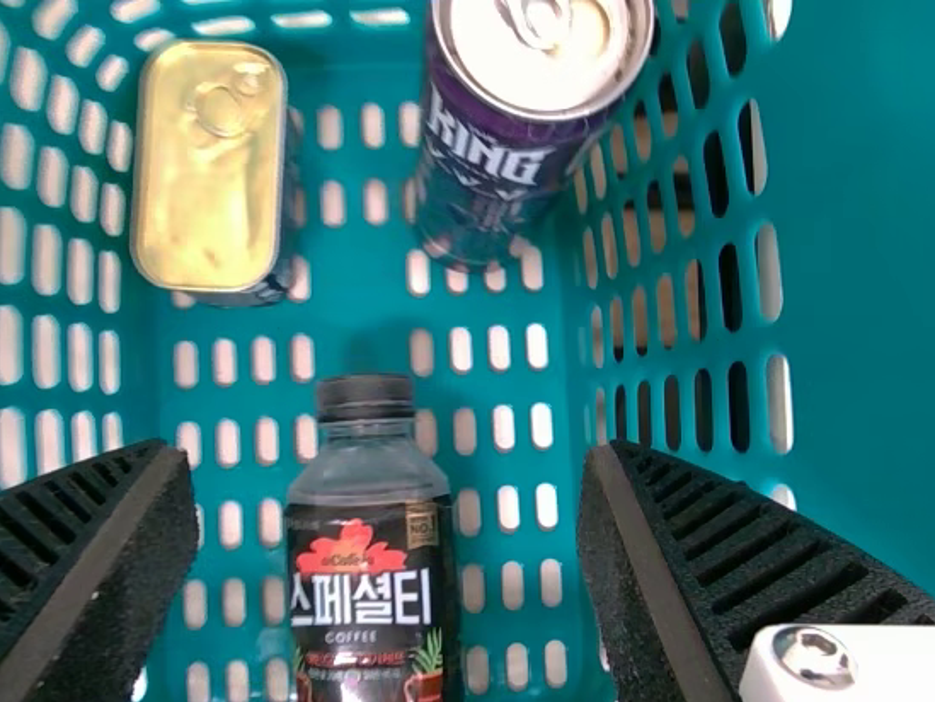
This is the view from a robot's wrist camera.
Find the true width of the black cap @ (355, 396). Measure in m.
0.017
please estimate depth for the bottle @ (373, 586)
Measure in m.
0.237
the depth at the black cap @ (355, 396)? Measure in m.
0.255
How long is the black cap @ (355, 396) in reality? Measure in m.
0.037
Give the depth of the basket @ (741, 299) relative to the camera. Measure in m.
0.181
